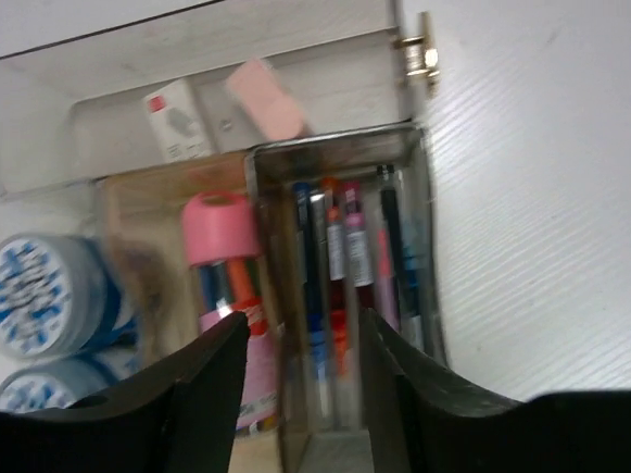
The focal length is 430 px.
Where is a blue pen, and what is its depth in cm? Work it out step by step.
Location: (307, 249)
Opposite edges: (301, 182), (324, 424)
Size in pixels = sqrt((324 - 301)^2 + (424 - 182)^2) = 243 px
Actual size ≈ 14.1 cm
Depth = focal length * actual size / size in pixels = 430 * 14.1 / 243 = 25.0 cm
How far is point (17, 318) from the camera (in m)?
0.212
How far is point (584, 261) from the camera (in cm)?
22.7
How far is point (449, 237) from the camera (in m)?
0.240
